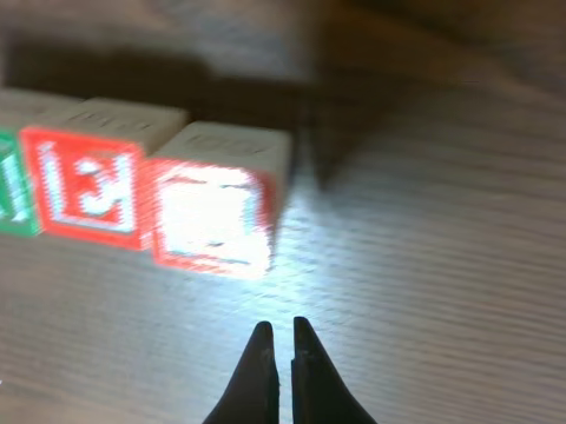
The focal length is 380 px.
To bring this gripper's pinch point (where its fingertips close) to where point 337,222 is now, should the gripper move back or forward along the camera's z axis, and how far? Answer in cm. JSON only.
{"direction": "forward", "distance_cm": 2.6}

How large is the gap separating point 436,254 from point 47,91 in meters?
0.129

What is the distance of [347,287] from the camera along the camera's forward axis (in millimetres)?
133

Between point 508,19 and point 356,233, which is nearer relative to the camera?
point 508,19

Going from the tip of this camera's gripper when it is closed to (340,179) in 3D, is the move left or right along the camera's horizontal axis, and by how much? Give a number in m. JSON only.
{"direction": "right", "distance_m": 0.020}

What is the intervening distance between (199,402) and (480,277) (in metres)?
0.132

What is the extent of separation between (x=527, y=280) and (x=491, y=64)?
0.070 meters

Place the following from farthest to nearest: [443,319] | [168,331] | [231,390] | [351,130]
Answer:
[168,331], [443,319], [351,130], [231,390]

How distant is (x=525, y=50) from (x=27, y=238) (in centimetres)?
16.9

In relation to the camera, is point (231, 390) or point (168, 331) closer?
point (231, 390)

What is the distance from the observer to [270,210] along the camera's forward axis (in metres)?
0.088

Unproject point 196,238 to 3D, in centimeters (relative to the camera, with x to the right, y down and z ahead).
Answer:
(-2.1, 0.6, 9.3)

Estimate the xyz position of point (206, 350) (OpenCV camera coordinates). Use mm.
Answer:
(-31, 57, 157)

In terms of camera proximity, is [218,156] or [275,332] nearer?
[218,156]

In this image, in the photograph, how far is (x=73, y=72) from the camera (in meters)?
0.108

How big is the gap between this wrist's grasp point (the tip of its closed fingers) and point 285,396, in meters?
0.083

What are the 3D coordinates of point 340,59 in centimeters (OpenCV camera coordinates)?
(1.5, -3.9, 9.8)

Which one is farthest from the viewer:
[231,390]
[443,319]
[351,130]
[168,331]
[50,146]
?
[168,331]

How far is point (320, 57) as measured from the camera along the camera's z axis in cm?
9.9

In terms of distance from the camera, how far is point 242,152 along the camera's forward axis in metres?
0.092

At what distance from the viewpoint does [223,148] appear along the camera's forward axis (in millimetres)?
93

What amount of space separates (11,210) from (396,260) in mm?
112

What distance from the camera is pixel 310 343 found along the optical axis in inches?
3.04

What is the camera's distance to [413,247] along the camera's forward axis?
0.122 meters

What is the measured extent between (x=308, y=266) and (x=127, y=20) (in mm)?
91

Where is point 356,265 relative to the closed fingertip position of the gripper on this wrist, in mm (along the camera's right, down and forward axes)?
(27, -17, 33)

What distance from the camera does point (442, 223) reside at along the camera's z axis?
0.383 ft
